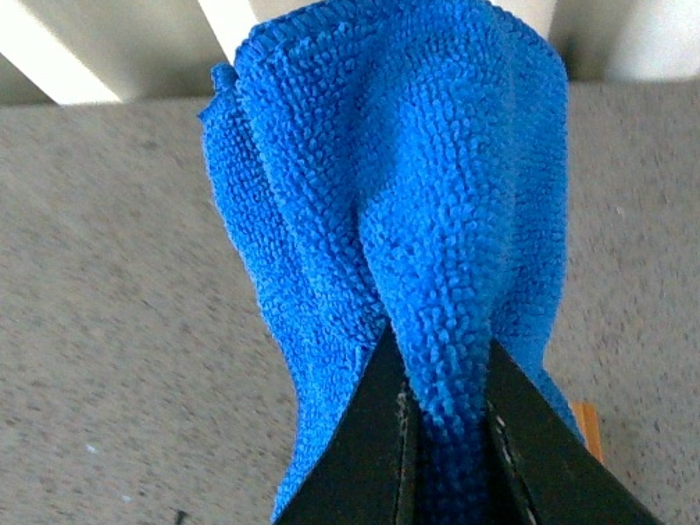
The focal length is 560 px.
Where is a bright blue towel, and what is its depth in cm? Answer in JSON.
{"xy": [385, 122], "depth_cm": 9.2}
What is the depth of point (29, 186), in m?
0.40
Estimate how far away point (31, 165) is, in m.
0.41
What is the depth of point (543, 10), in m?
0.33
